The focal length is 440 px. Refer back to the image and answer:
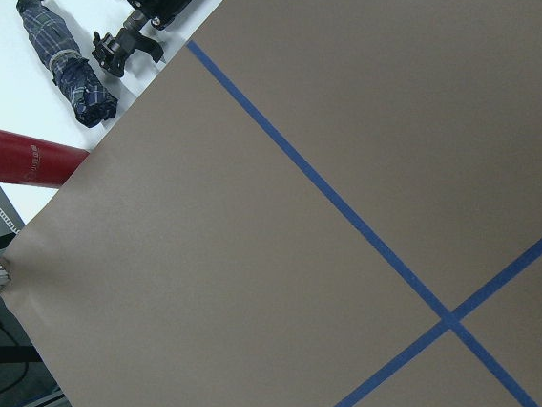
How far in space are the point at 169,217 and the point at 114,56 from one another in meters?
0.253

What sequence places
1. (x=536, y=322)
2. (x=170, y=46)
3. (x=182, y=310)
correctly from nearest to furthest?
(x=536, y=322), (x=182, y=310), (x=170, y=46)

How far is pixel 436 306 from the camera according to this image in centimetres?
40.7

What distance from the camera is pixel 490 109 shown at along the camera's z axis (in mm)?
403

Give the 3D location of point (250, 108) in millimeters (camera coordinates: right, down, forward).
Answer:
(-22, -101, 474)

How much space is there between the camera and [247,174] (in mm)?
471

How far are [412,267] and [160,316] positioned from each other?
275 mm

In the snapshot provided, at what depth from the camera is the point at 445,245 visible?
40.8 centimetres

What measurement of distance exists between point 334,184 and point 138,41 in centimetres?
34.1

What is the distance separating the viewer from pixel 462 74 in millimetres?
412

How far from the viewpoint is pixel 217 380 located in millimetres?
469

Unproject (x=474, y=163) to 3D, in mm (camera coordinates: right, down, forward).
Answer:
(183, -36, 405)

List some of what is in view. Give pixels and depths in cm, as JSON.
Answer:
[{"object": "black tripod", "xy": [157, 2], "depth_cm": 58.6}, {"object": "folded umbrella", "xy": [67, 63], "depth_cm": 61.8}, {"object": "red tube", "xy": [10, 160], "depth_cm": 51.2}]

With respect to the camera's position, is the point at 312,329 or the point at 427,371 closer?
the point at 427,371

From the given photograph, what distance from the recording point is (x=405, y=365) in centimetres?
41.3

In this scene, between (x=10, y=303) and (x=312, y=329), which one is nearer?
(x=312, y=329)

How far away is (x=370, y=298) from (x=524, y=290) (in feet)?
0.426

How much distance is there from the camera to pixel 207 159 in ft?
1.597
